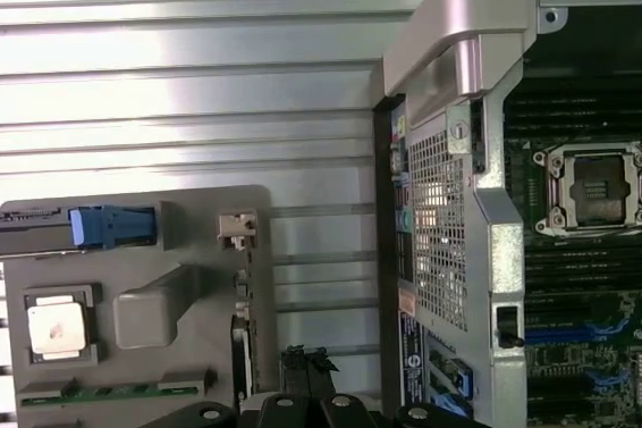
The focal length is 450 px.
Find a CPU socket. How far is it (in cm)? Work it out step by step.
Pixel: (594, 179)
Endpoints: (590, 144), (593, 236)
Apparent span = √((593 − 590)² + (236 − 144)²) = 92 px
Actual span ≈ 7.4 cm
Depth = focal length × actual span ÷ apparent span = 450 × 7.4 ÷ 92 = 36.2 cm
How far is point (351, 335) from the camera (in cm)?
37.7
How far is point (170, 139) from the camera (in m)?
0.37
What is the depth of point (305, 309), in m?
0.38
